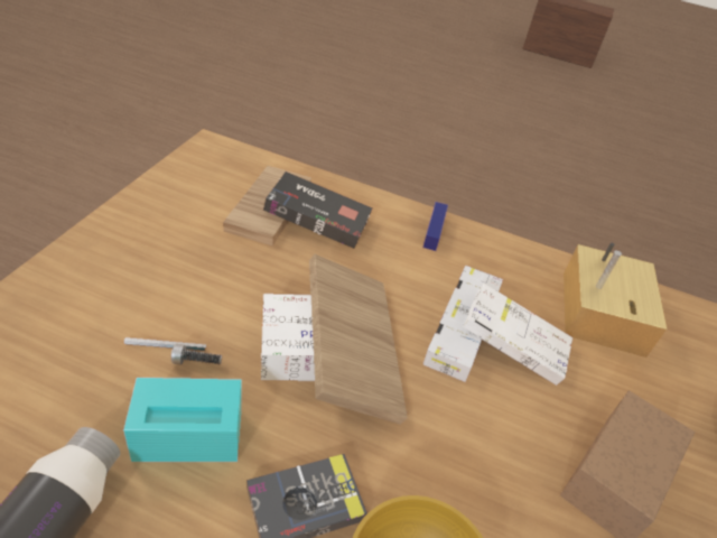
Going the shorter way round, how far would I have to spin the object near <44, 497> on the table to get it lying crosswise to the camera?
approximately 71 degrees
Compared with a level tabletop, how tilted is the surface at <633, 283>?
approximately 0 degrees
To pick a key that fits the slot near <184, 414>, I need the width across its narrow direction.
approximately 1.2 centimeters
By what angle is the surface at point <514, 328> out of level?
approximately 15 degrees
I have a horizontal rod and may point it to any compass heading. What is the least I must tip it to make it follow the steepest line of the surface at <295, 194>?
approximately 9 degrees
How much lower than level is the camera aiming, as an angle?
approximately 42 degrees
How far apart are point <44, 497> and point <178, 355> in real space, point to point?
approximately 13.7 centimeters
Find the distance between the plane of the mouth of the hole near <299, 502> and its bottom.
approximately 0.9 centimeters
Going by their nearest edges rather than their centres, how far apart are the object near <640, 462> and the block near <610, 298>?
approximately 8.0 centimeters
